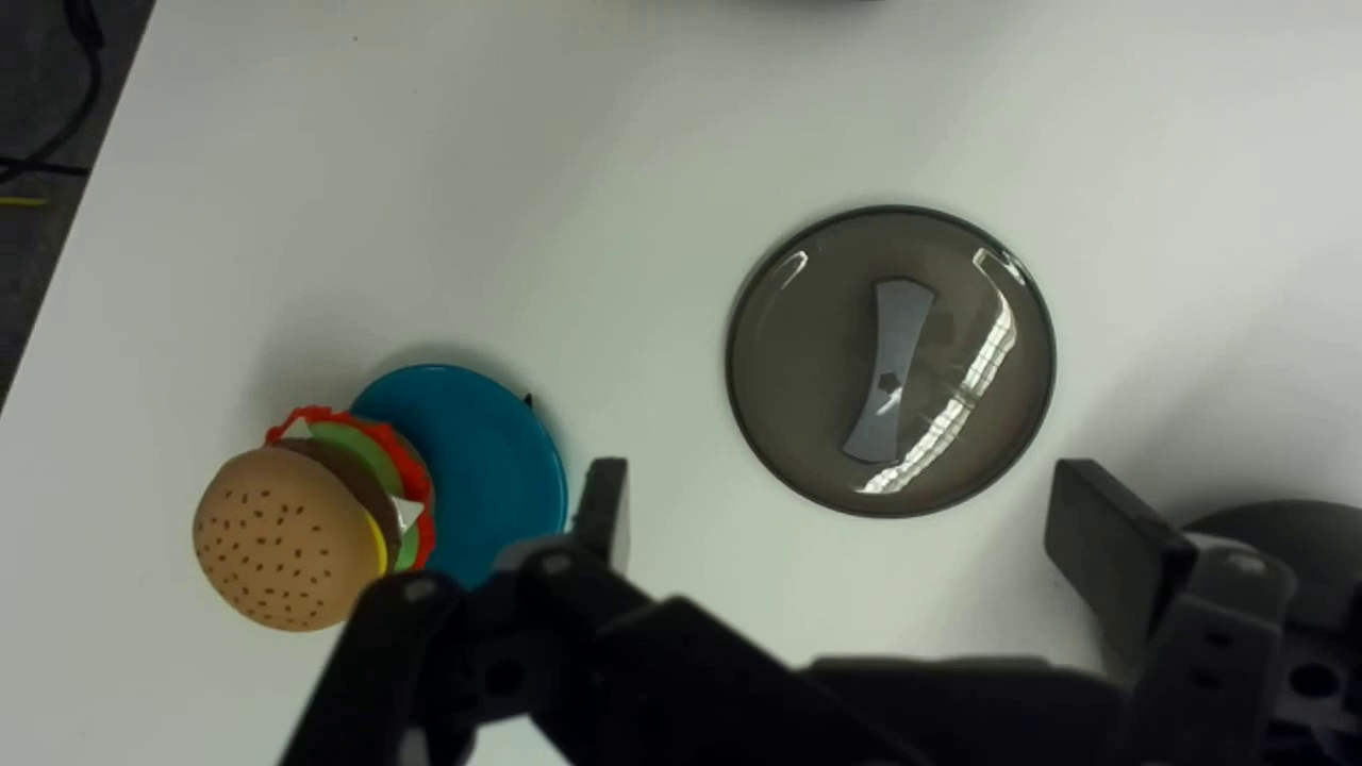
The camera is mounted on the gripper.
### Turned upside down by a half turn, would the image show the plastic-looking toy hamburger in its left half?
no

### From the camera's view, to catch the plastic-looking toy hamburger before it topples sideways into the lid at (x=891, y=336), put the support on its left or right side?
right

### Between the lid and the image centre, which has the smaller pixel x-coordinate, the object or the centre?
the centre

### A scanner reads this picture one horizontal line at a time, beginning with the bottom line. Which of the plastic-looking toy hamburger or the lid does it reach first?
the plastic-looking toy hamburger

